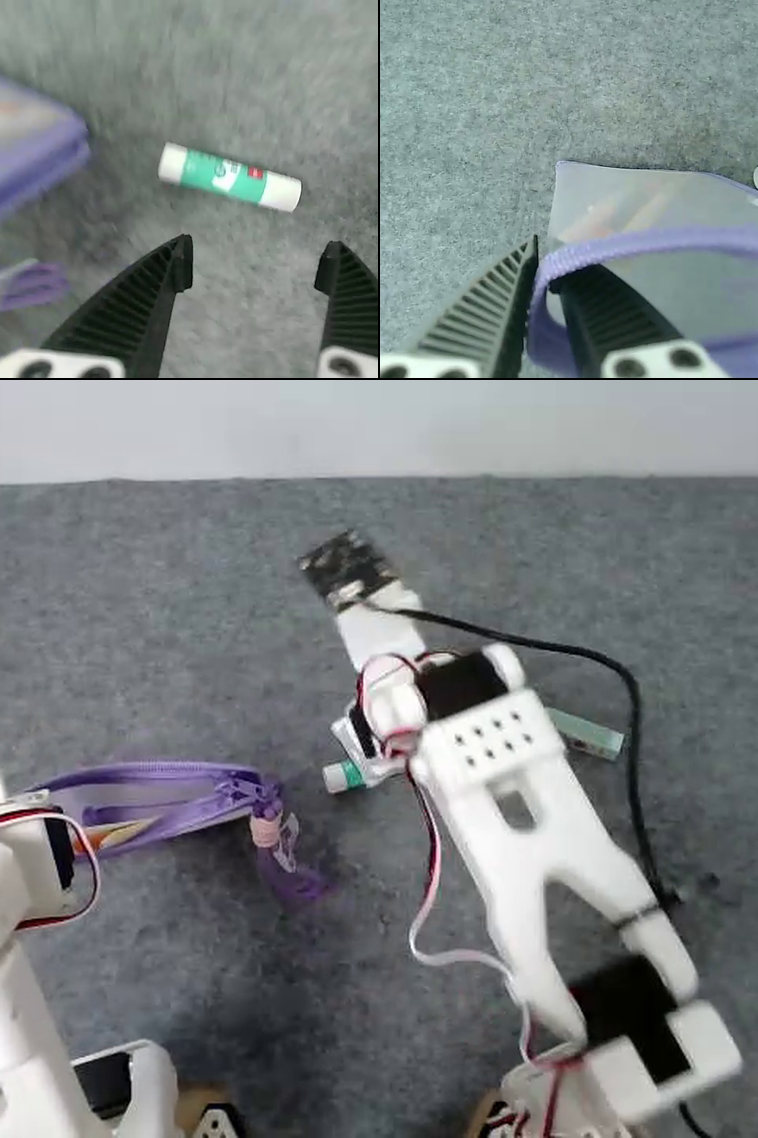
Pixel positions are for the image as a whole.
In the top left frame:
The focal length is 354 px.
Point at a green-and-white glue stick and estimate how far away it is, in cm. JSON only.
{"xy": [230, 177], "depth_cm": 21.0}
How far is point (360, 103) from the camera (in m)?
0.231
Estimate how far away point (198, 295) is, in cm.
22.2
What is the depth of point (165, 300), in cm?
10.6
